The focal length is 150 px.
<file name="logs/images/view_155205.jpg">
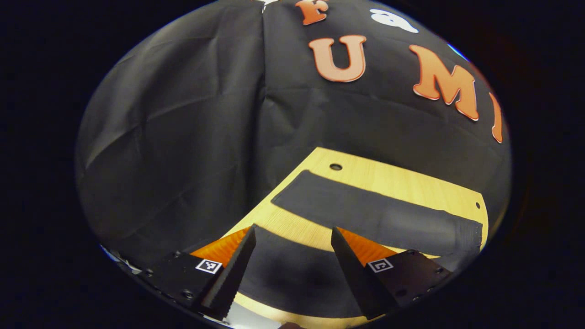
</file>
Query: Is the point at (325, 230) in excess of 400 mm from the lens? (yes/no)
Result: No
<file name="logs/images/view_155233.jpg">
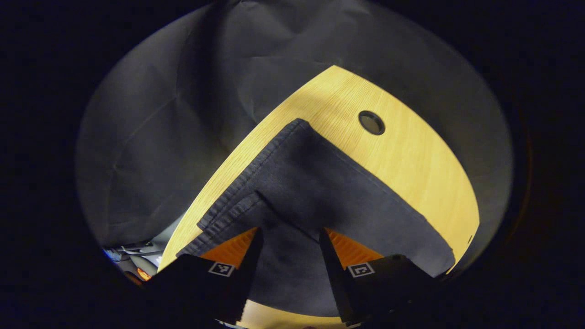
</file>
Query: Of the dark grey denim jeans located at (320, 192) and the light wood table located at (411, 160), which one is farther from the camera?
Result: The light wood table
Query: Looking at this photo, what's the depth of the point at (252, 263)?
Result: 97 mm
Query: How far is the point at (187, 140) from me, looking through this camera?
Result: 453 mm
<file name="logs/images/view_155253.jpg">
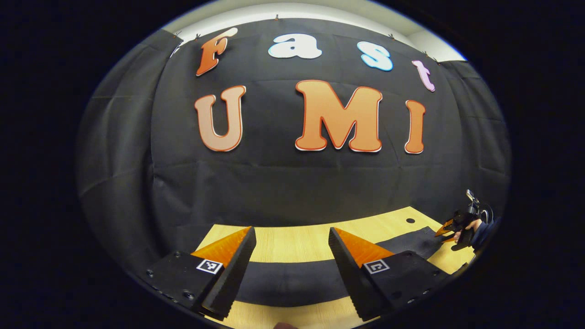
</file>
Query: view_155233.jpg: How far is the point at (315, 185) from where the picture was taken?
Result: 182 mm
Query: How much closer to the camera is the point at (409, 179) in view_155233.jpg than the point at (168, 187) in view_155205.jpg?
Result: 246 mm
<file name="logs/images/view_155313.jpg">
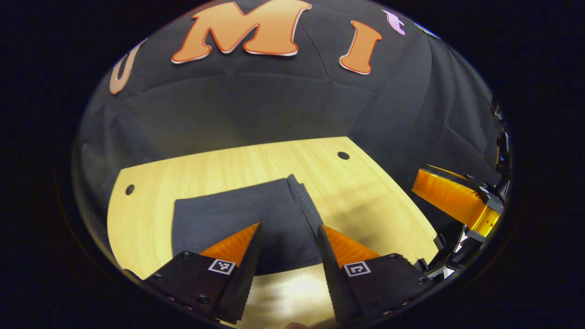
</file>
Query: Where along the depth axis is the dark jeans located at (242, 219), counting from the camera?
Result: 281 mm
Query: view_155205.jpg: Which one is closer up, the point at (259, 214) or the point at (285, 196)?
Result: The point at (259, 214)
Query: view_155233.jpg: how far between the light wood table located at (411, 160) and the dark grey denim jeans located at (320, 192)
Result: 206 mm
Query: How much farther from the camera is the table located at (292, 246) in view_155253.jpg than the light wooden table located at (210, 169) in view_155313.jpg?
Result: 145 mm
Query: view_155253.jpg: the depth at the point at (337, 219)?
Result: 689 mm
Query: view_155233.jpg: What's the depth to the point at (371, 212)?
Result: 179 mm
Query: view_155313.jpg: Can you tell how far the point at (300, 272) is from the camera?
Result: 210 mm
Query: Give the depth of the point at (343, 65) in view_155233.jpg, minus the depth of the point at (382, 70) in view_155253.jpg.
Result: -194 mm
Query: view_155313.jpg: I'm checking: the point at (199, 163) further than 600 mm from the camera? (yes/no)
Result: No
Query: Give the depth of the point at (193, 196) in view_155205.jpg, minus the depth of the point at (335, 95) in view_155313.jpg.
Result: 139 mm
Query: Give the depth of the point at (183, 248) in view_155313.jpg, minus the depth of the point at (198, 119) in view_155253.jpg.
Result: -345 mm
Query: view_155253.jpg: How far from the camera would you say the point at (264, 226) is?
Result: 682 mm
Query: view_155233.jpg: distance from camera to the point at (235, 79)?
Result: 398 mm
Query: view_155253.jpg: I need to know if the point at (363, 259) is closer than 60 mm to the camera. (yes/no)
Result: No
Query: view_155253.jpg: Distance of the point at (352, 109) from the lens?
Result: 526 mm
